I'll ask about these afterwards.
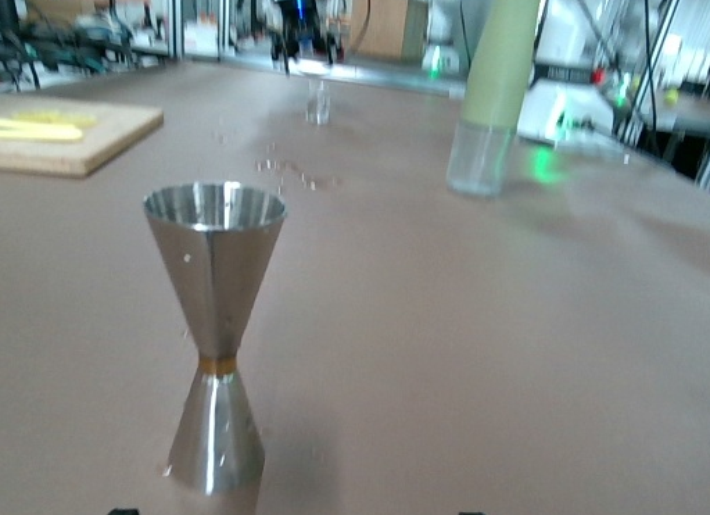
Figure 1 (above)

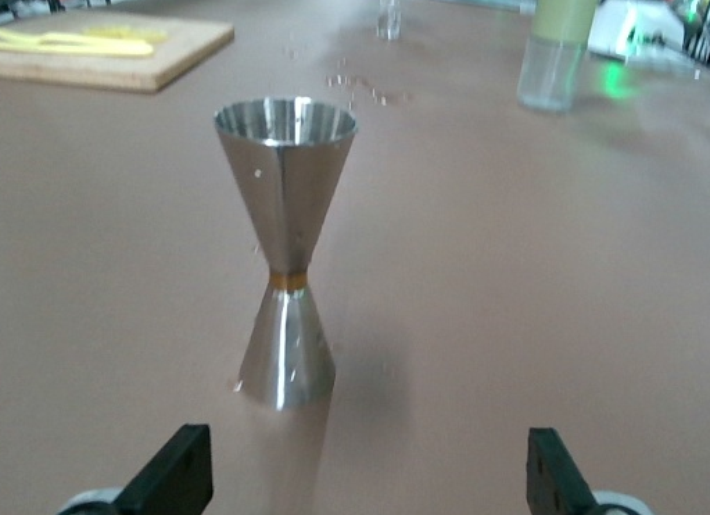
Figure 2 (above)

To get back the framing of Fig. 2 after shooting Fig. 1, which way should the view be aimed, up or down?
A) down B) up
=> A)
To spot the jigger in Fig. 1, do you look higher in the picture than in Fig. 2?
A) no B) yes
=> A)
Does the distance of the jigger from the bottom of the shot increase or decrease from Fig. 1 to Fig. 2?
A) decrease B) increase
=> B)
